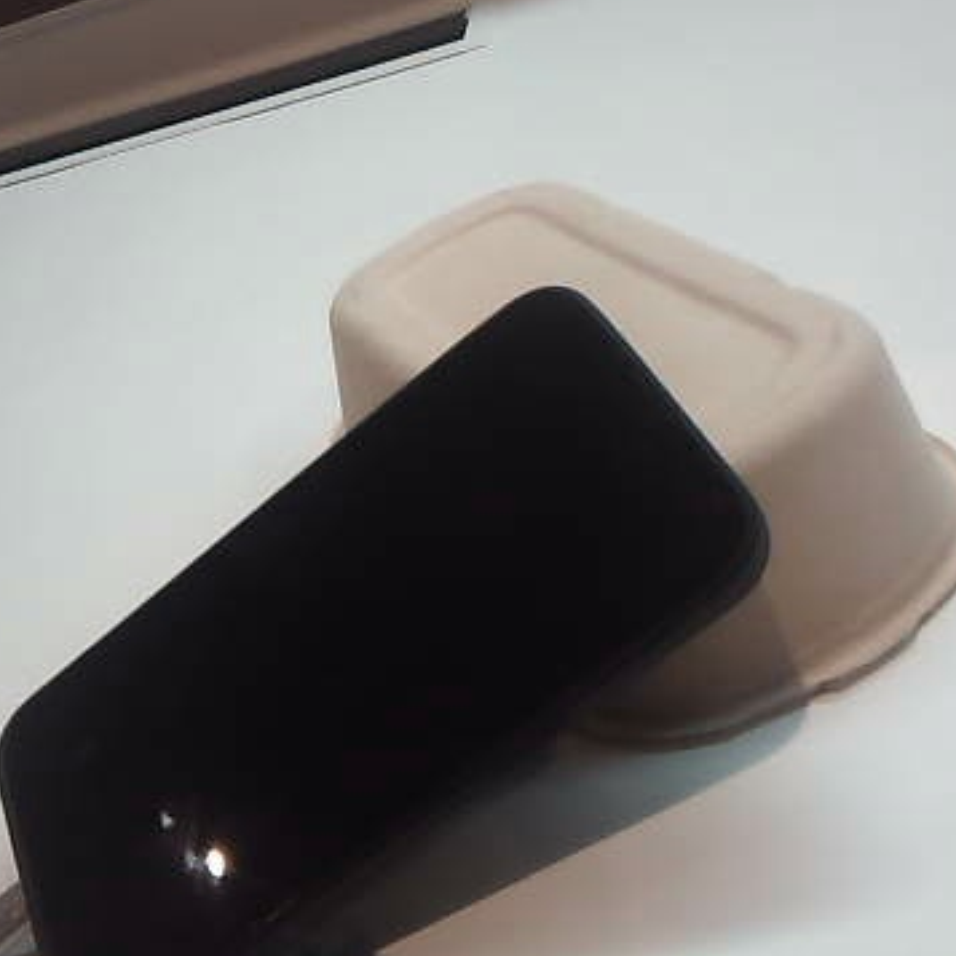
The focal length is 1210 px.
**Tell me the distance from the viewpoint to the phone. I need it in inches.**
The phone has a depth from the camera of 9.0 inches.

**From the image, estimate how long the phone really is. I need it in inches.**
Taking its longest dimension, the phone measures about 6.4 inches.

